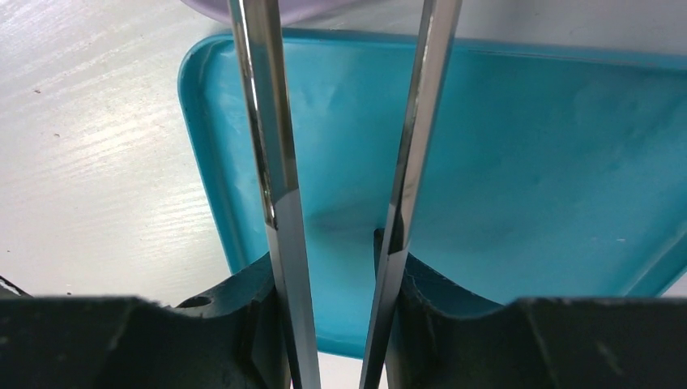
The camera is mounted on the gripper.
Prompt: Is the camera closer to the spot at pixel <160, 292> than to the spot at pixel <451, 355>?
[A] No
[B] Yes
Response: A

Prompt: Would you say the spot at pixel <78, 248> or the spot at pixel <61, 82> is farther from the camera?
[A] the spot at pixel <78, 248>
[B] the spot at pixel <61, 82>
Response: A

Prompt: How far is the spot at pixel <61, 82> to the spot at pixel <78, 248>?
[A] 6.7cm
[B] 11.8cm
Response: B

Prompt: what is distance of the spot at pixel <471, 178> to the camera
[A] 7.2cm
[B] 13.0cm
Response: B

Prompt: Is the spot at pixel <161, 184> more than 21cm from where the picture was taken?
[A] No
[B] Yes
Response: A

